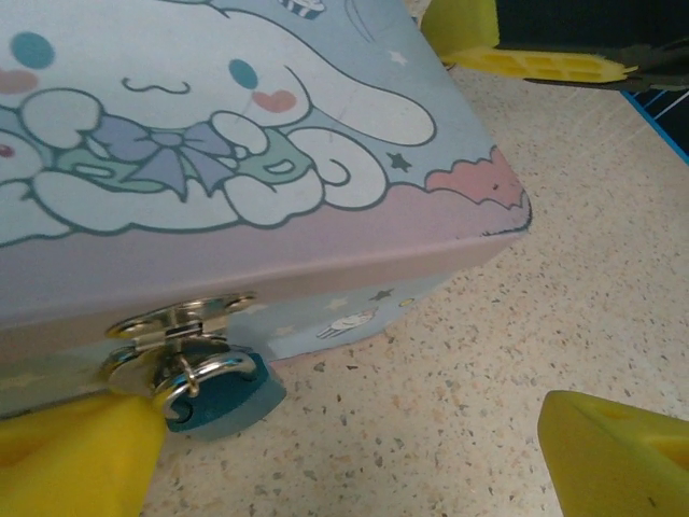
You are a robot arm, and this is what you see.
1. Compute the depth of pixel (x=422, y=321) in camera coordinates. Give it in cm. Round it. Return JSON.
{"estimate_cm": 17}
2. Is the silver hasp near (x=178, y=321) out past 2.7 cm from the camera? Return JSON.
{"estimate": true}
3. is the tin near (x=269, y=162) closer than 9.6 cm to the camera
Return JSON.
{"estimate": true}
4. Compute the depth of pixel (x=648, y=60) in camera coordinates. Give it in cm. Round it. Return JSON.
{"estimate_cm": 11}
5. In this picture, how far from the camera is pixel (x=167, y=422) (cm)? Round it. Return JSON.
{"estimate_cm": 9}
